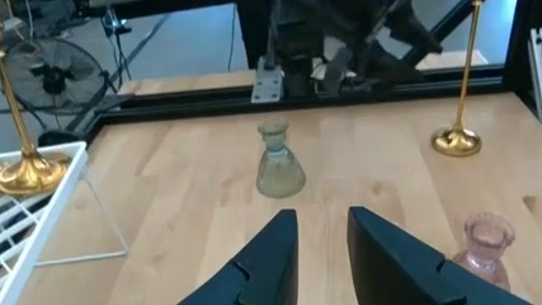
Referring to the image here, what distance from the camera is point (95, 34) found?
12.629ft

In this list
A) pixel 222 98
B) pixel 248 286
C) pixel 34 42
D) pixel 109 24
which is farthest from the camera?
pixel 34 42

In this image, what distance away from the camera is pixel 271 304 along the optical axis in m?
0.060

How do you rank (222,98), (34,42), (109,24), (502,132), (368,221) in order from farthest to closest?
(34,42)
(109,24)
(222,98)
(502,132)
(368,221)

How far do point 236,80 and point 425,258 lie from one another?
2.565ft

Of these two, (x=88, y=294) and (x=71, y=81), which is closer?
(x=88, y=294)

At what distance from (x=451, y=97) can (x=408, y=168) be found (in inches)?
8.39

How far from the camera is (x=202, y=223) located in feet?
1.699

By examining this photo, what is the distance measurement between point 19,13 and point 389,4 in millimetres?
4688

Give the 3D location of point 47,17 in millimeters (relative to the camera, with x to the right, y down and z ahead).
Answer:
(-2287, -1386, 4230)

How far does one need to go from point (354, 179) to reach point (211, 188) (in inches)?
7.73

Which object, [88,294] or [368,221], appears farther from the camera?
[88,294]

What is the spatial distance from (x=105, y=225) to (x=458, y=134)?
1.629 feet

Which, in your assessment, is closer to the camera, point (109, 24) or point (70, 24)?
point (109, 24)

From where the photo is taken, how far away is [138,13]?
1.010 m

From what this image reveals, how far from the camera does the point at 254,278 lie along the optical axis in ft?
0.223

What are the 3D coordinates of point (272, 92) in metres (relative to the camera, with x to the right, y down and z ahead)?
(0.003, -0.108, 0.736)

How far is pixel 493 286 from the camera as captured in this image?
0.064 meters

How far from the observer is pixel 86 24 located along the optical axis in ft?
13.676

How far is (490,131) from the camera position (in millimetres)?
592

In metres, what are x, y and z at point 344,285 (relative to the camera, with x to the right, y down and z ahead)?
(0.075, 0.135, 0.417)

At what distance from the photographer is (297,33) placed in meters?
0.637

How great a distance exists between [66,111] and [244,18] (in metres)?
1.917
